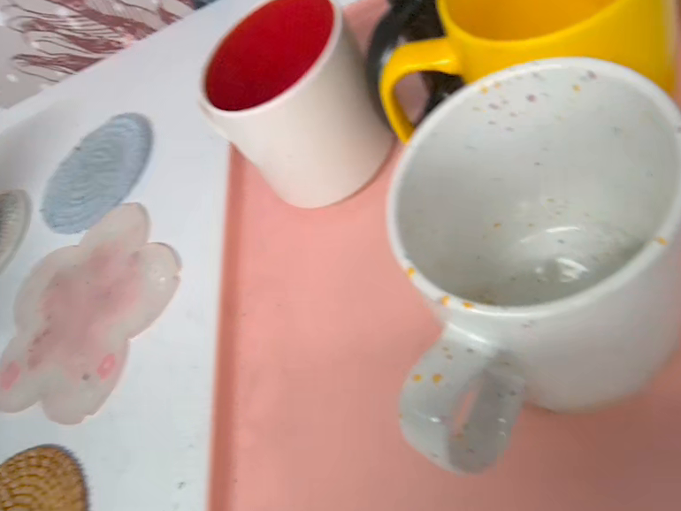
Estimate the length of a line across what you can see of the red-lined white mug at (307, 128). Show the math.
Physical size ≈ 11.0 cm
Endpoints: (247, 15), (345, 198)
Size in pixels = √((345 − 247)² + (198 − 15)²) = 208 px
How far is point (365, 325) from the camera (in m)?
0.296
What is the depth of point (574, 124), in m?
0.210
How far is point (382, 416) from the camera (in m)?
0.268
